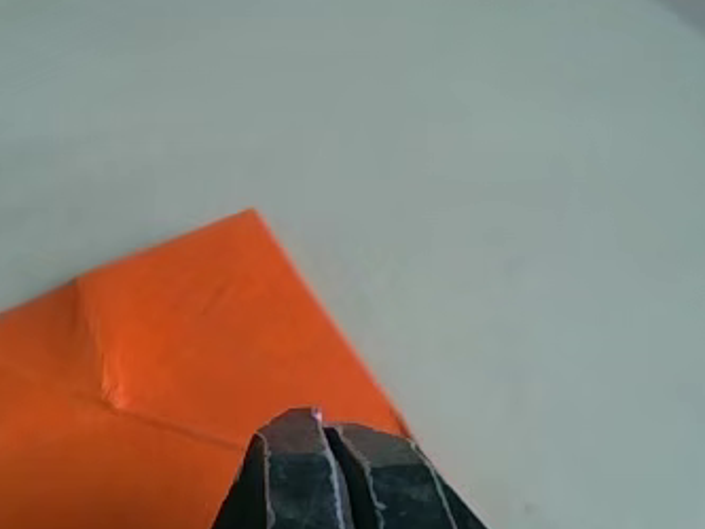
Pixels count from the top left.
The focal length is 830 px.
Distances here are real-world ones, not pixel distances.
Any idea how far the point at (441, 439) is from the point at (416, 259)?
46 mm.
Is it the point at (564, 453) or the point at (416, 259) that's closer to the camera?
The point at (564, 453).
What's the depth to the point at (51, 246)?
164 mm.
